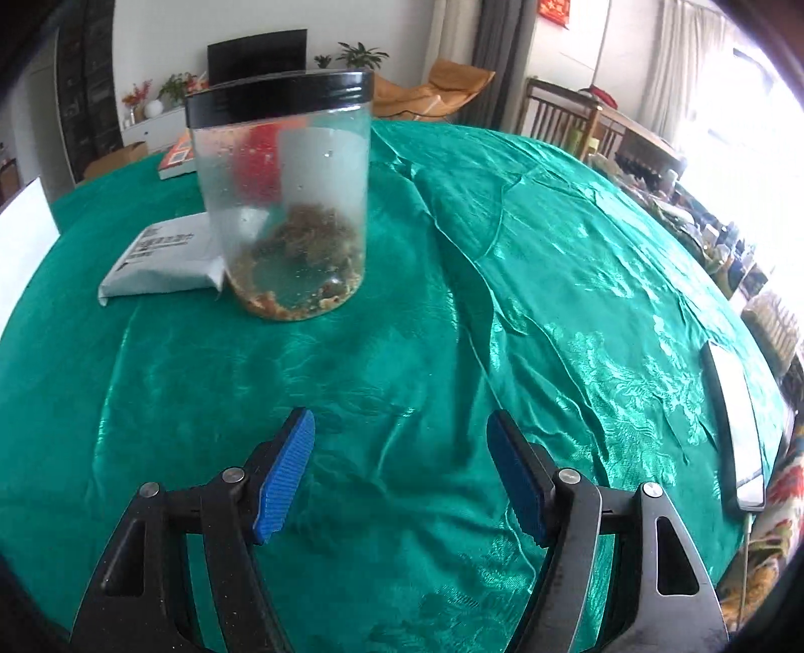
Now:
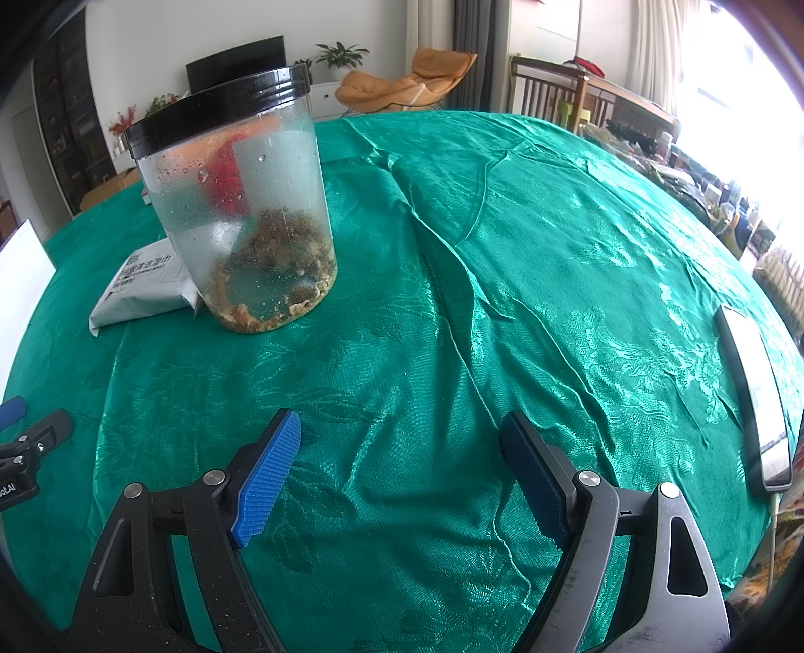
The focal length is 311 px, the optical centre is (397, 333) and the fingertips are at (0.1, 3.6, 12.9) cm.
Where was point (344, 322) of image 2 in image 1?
[374, 321]
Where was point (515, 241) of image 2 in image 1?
[528, 263]
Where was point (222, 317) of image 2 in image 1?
[250, 302]
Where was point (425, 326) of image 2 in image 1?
[448, 332]
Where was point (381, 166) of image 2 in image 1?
[404, 174]
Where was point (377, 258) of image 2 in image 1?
[403, 263]
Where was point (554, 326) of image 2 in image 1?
[560, 344]
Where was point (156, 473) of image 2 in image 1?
[171, 454]
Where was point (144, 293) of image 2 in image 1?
[165, 267]
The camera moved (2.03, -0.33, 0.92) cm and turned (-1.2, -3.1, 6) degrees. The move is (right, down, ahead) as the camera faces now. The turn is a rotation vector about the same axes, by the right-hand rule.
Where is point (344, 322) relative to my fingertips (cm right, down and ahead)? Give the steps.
Same point in image 1: (374, 321)
Lens distortion: small
Corrected for the turn = (374, 321) rotated by (1.2, 3.1, -6) degrees = (389, 316)
Disparity in x = 389 - 344 = 45 px
Pixels from centre = 389 - 397 = -8 px
Depth = (focal length · move right - pixels from centre · move ahead) / disparity = (311 · 2.03 - (-8) · 0.92) / 45 = (631.33 - (-7.36)) / 45 = 638.69 / 45 = 14.2 cm
Right of the camera = (x - centre x) · depth / focal length = (344 - 397) · 14.2 / 311 = -2.4 cm
Down from the camera = (y - centre y) · depth / focal length = (322 - 333) · 14.2 / 311 = -0.5 cm
Offset = (right, down, depth) - fingertips = (-2.4, -0.5, 14.2) - (0.1, 3.6, 12.9) = (-2.5, -4.1, 1.3) cm
If I closed now, would that point be between the fingertips? no
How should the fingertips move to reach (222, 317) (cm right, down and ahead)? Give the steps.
Same point in image 1: (250, 302)
Lens distortion: too large to triangulate
Depth ≈ 13.6 cm
Right of the camera ≈ -8.6 cm
Down from the camera ≈ -0.8 cm
Offset = (right, down, depth) - fingertips = (-8.6, -0.8, 13.6) - (0.1, 3.6, 12.9) = (-8.7, -4.4, 0.7) cm
If I closed now, would that point be between the fingertips? no
